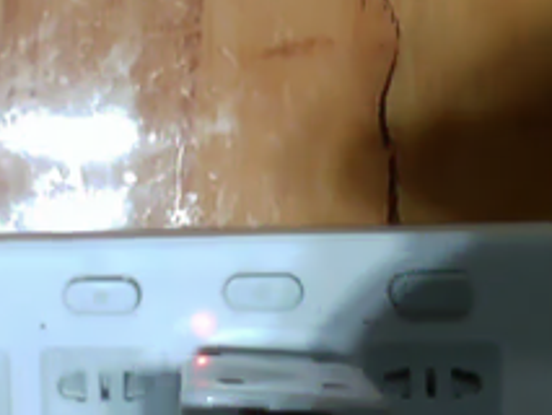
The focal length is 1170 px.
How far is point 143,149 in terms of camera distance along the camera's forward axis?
13.30 inches

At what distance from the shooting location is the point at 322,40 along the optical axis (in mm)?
340

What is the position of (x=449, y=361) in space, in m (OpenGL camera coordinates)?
(0.044, -0.040, -0.312)

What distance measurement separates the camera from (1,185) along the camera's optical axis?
335mm

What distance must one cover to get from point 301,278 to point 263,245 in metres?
0.013

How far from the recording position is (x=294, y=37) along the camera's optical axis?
0.340 meters

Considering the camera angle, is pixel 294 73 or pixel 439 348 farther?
pixel 294 73

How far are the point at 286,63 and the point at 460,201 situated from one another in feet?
0.206

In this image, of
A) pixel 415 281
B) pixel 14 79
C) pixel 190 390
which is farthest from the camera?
pixel 14 79

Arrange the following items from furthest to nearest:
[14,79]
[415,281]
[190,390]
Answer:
1. [14,79]
2. [415,281]
3. [190,390]

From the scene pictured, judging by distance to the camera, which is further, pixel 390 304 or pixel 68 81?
pixel 68 81

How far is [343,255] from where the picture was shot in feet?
1.022

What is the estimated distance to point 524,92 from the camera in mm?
344

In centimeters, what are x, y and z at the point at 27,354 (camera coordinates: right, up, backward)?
(-6.6, -3.9, -30.5)

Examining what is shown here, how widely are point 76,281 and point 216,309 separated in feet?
0.124

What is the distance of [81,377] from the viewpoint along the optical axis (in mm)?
307

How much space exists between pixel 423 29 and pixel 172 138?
0.254 feet

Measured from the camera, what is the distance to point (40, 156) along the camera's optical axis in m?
0.336

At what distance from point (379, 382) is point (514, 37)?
10.6 centimetres

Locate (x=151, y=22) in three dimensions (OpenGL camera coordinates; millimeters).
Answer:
(-36, 54, -337)

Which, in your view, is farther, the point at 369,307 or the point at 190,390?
the point at 369,307

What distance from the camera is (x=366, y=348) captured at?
12.25 inches

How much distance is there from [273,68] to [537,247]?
0.287ft
